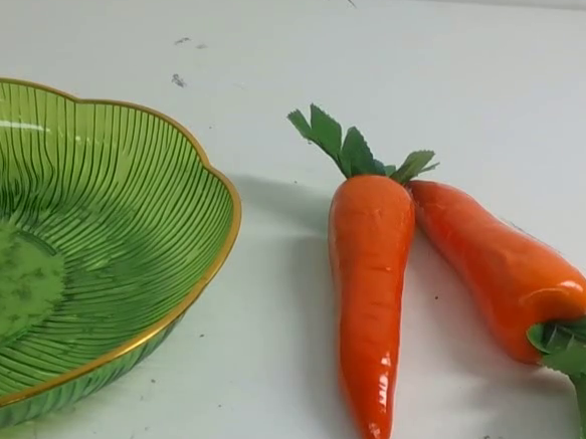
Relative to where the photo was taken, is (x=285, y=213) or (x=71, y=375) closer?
(x=71, y=375)

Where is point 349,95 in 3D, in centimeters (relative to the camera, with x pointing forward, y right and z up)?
(59.4, 3.6, 8.0)

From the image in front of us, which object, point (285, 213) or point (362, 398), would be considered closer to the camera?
point (362, 398)

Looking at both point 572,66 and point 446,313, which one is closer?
point 446,313

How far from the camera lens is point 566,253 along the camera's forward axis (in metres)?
0.447

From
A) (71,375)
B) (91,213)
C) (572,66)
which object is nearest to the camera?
(71,375)

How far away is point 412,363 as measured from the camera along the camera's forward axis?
1.208 ft

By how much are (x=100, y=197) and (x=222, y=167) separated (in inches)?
3.10

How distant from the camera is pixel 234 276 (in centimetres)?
41.2

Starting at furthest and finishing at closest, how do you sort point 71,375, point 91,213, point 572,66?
point 572,66, point 91,213, point 71,375

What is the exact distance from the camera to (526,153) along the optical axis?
537 millimetres

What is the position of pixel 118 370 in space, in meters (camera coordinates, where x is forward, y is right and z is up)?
(0.315, -0.060, -0.052)

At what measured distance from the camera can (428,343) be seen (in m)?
0.380

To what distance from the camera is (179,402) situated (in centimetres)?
33.9

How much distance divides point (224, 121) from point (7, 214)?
15.6 centimetres

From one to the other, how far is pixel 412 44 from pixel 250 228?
0.945 feet

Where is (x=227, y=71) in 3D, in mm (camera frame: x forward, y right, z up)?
(616, -43, 98)

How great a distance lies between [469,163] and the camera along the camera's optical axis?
523 mm

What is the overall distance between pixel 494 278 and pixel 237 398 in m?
0.119

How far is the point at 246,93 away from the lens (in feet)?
1.927

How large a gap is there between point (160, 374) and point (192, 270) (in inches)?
1.77

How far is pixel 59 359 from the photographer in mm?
352

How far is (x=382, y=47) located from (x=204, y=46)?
128mm
